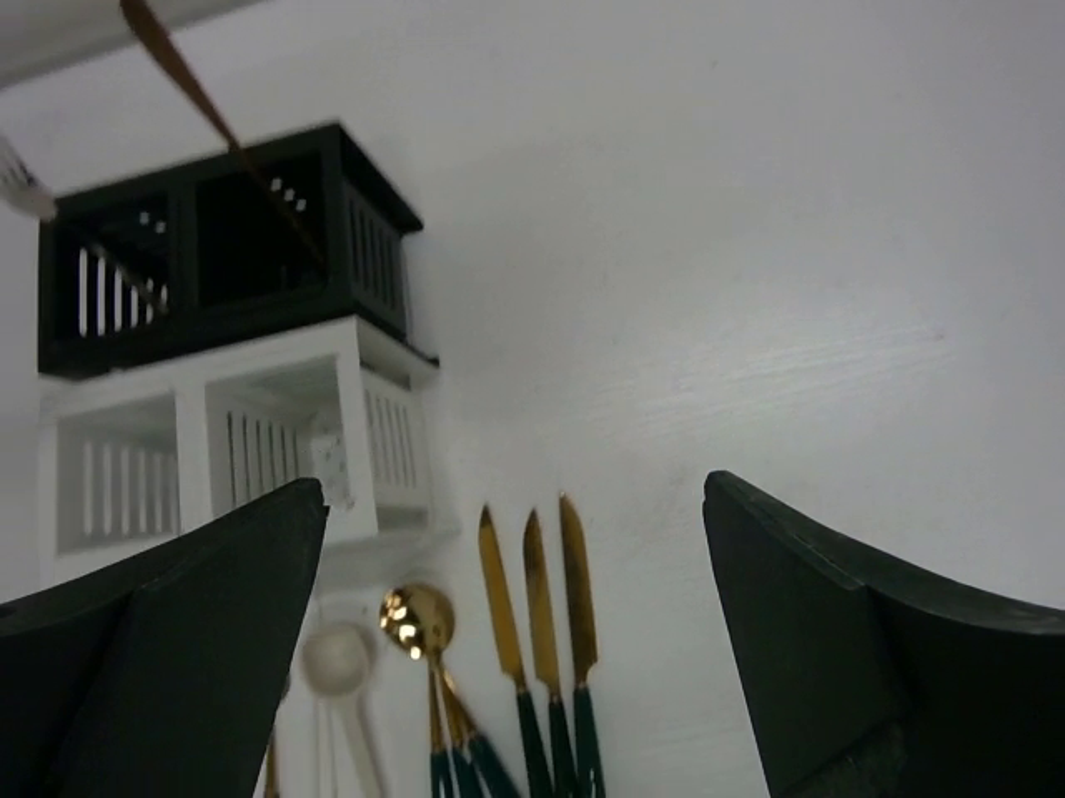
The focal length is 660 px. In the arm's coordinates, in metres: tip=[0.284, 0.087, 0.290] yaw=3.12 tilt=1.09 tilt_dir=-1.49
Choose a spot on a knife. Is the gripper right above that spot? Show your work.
Knife: pixel (541, 622)
Going straight down, the gripper lands at: (622, 521)
Error right in the picture ≈ -0.053 m
Error up in the picture ≈ -0.061 m
Picture right, in the arm's axes = (cos(yaw), sin(yaw)) = (cos(3.12), sin(3.12)) = (-1.000, 0.022)
Picture up, in the arm's axes = (-sin(yaw), cos(yaw)) = (-0.022, -1.000)
Move = error right * picture right + error up * picture up = -0.053 * (-1.000, 0.022) + (-0.061) * (-0.022, -1.000) = (0.054, 0.060) m
New position = tip + move = (0.284, 0.087) + (0.054, 0.060) = (0.338, 0.147) m
Length of the move = sqrt(0.054^2 + 0.060^2) = 0.081 m
Lined up (within 0.02 m)? 0.081 >= 0.02, so no
